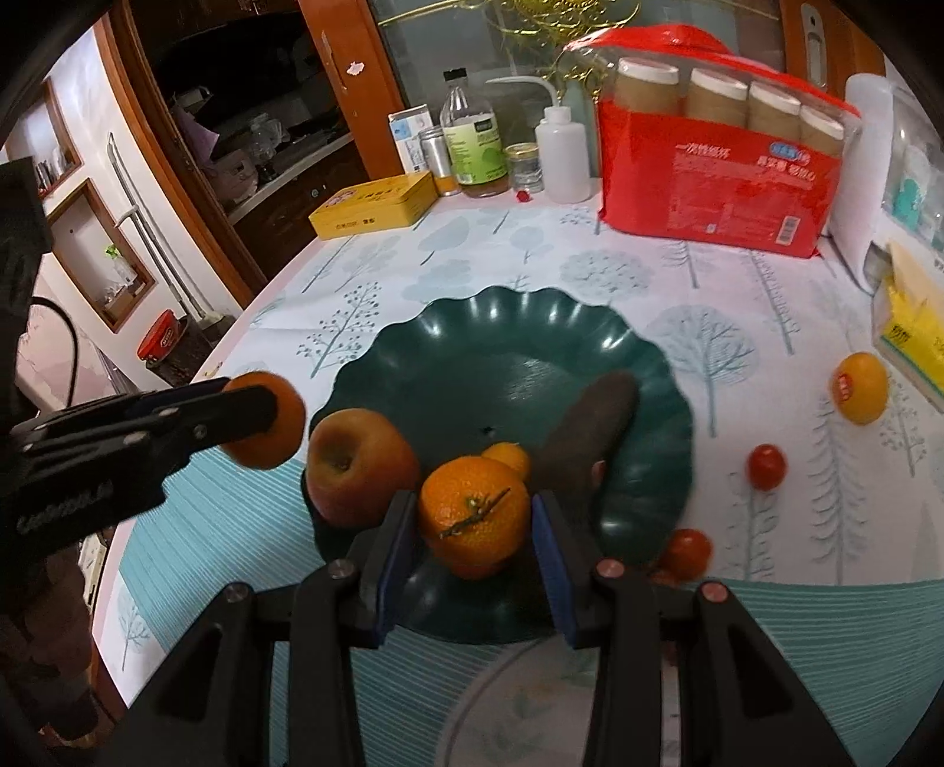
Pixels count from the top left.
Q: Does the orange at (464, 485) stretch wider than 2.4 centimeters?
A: Yes.
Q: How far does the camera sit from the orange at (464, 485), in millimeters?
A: 116 millimeters.
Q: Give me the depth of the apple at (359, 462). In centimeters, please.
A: 17.2 centimeters.
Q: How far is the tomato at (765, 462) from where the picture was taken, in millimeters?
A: 156 millimeters.
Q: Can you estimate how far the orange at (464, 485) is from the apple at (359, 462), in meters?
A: 0.078 meters.
